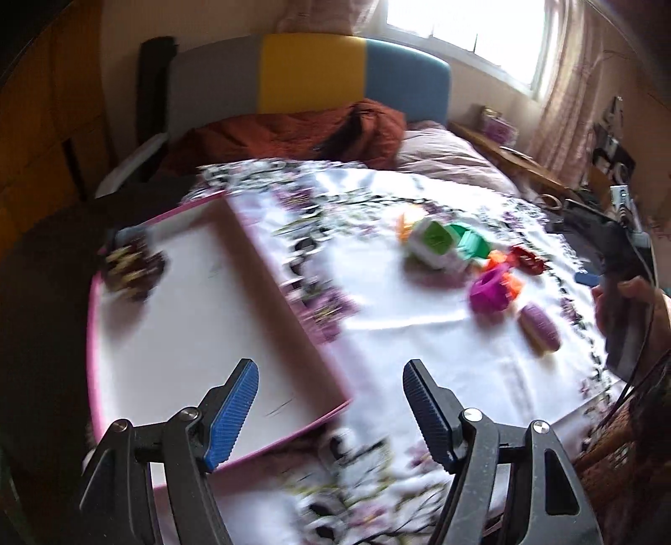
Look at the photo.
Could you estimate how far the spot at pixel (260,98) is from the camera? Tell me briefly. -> Looks like 69.0 cm.
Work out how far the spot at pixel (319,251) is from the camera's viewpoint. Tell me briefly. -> 28.4 cm or so.
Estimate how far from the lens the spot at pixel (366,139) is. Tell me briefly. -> Depth: 58.6 cm.
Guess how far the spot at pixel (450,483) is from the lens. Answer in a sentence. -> It's about 13.9 cm away.
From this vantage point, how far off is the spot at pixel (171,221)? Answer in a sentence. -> It's about 28.0 cm away.
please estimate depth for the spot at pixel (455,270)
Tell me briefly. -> Roughly 27.8 cm.
